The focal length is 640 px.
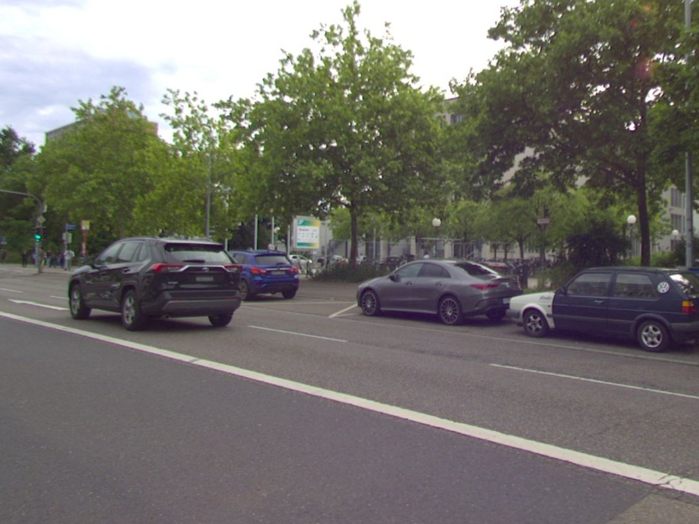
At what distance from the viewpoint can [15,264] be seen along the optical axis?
77.1m

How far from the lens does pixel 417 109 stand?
1077 inches

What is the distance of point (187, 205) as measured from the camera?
37.0 meters

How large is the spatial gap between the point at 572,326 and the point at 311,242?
6017 cm

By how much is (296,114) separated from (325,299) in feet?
31.1

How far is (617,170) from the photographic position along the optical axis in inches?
796

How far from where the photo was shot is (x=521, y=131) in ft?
57.8

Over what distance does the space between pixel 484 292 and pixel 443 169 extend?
15.9 meters

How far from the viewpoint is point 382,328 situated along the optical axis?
1507 cm

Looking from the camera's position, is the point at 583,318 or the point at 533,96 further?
the point at 533,96

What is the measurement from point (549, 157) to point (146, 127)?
37.7 metres

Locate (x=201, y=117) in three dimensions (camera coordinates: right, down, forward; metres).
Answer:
(-8.74, -8.49, 39.88)

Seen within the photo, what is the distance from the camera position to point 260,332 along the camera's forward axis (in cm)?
1323

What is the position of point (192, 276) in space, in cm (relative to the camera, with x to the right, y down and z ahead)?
(-253, 21, 1106)

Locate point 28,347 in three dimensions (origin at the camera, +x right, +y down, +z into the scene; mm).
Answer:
(-4721, 1220, 10461)

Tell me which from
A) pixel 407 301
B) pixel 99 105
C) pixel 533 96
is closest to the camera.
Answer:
pixel 407 301

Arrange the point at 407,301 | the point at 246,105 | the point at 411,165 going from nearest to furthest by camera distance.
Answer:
1. the point at 407,301
2. the point at 411,165
3. the point at 246,105

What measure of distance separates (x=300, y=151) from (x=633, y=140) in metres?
13.7

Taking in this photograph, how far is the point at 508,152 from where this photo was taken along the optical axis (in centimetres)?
1993

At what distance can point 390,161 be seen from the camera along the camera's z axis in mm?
26594

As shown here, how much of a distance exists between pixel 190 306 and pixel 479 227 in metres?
37.4

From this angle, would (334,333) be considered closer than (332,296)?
Yes

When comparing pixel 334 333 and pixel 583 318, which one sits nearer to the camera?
pixel 583 318
